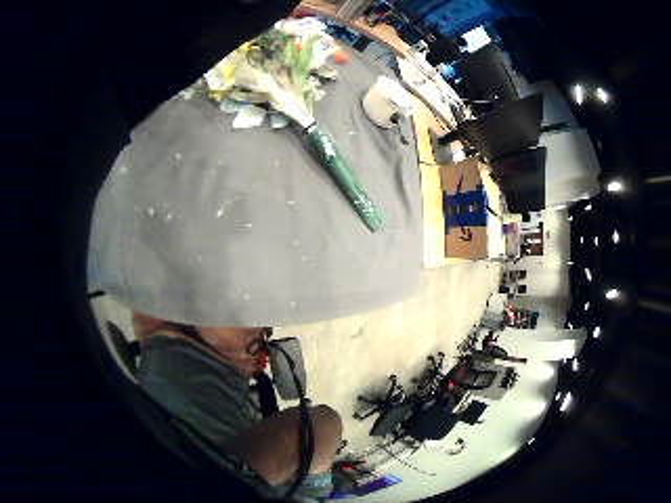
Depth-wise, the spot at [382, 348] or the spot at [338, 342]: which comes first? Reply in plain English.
The spot at [338, 342] is in front.

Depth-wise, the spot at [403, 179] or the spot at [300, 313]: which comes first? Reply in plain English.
The spot at [300, 313] is in front.

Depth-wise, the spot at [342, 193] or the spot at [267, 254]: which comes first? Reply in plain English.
The spot at [267, 254] is in front.

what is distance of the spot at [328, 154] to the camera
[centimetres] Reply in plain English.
Roughly 24.3 cm from the viewpoint.

